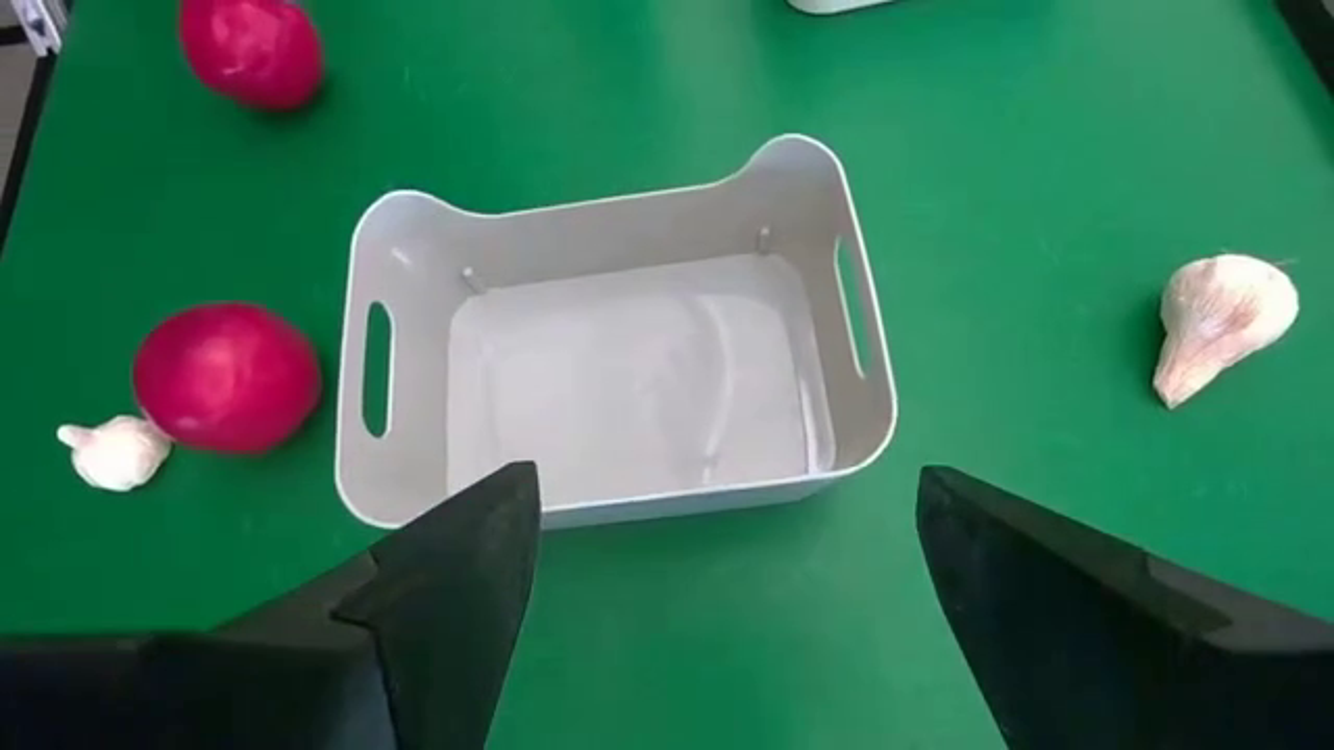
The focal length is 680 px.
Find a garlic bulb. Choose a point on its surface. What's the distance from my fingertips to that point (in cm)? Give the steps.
Where the fingertips would meet: pixel (734, 495), depth: about 10.9 cm
Garlic bulb: pixel (1230, 294), depth: about 27.0 cm
Forward = object depth - fingertip depth = 27.0 - 10.9 = 16.1 cm
Right of the fingertips: about 21.6 cm
Down from the fingertips: about -5.3 cm
Distance = sqrt(forward^2 + right^2 + down^2) = sqrt(16.1^2 + 21.6^2 + (-5.3)^2) = 27.5 cm
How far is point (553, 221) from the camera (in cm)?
29.9
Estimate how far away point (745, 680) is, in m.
0.272
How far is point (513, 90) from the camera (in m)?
0.394
